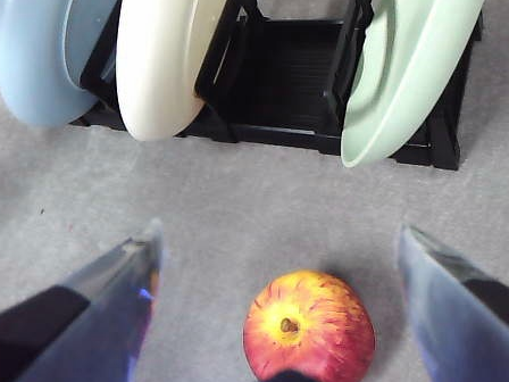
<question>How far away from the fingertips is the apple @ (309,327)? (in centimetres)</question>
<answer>My estimate: 15.7cm.</answer>
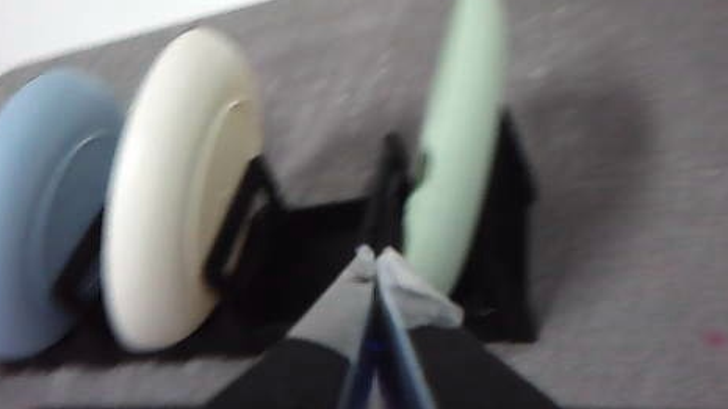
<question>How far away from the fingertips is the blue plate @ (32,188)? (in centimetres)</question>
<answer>My estimate: 34.6cm.</answer>
